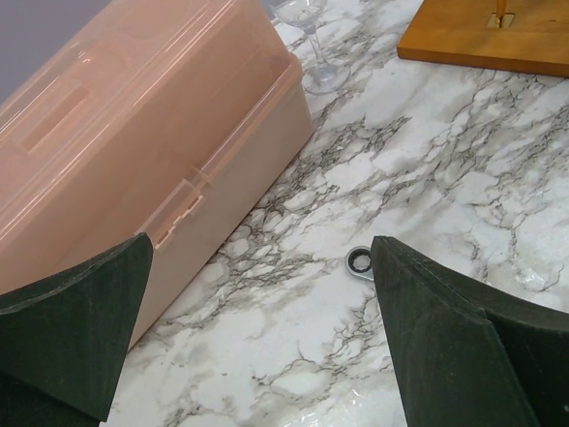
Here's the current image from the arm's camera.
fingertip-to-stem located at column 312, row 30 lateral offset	right by 48 mm
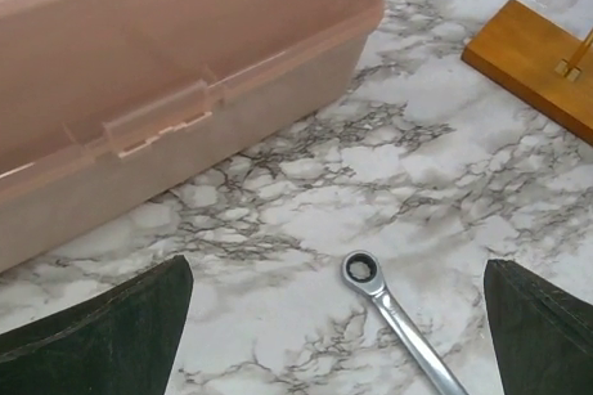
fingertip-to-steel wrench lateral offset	right by 7 mm
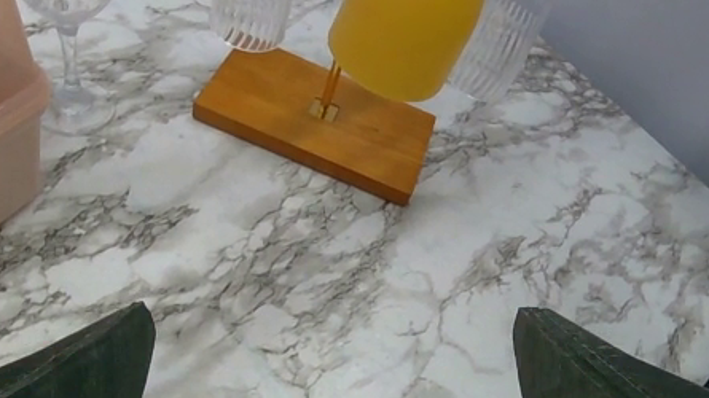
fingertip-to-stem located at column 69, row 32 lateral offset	left by 219 mm
